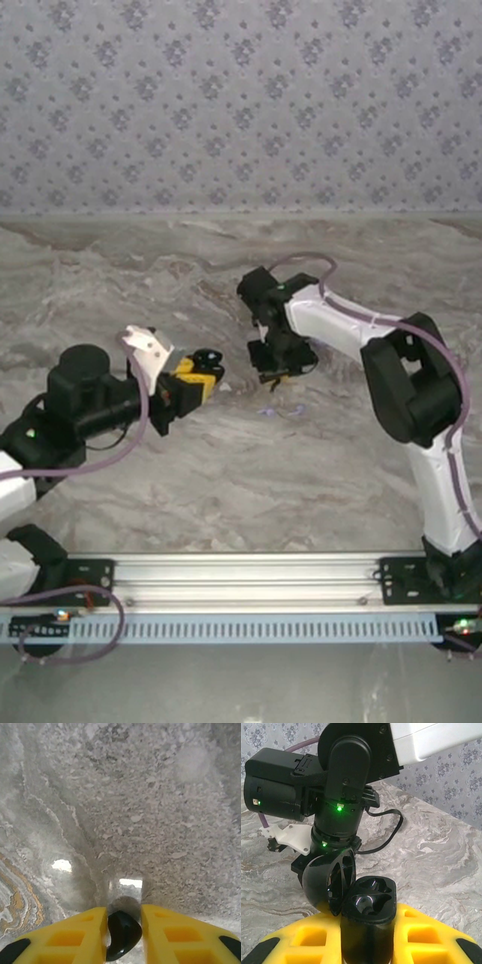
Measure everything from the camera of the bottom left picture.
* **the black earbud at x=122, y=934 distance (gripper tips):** 0.8 cm
